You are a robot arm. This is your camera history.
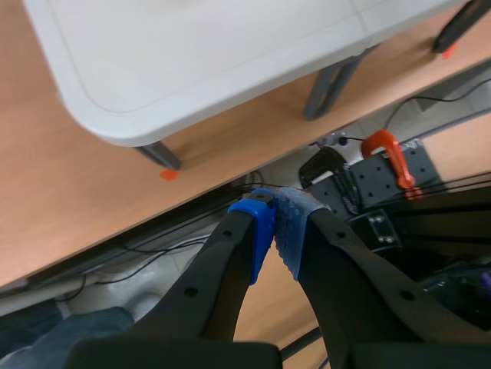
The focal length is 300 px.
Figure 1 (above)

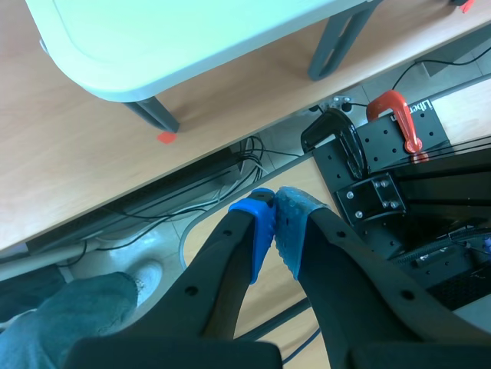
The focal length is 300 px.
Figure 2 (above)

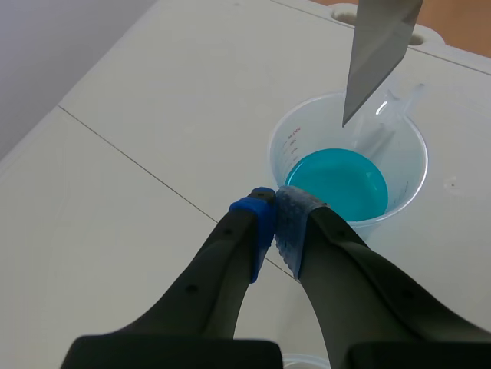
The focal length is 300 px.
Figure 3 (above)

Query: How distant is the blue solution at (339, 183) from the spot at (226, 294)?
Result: ~19.7 centimetres
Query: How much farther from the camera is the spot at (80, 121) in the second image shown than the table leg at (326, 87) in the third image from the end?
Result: 8.5 centimetres
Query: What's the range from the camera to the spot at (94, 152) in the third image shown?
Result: ~32.8 centimetres
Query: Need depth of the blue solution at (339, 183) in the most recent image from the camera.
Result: ~24.8 centimetres
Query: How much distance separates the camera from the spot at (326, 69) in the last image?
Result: ~30.9 centimetres
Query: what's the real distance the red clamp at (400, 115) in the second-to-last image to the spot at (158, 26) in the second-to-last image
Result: ~34.2 centimetres
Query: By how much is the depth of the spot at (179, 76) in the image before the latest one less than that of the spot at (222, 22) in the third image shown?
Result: 11.9 centimetres
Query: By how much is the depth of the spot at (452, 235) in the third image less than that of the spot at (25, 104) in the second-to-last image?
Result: 22.9 centimetres
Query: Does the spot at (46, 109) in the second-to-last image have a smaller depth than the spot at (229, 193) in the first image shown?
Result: Yep
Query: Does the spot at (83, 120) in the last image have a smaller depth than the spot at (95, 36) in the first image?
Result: Nope
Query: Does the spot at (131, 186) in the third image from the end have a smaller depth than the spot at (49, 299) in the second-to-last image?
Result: Yep
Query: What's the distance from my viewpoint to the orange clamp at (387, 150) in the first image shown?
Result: ~44.8 centimetres
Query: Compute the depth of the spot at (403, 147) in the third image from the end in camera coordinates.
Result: ~46.0 centimetres
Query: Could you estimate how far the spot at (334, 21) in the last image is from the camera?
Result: ~33.2 centimetres
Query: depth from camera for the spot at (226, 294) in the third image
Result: ~7.0 centimetres
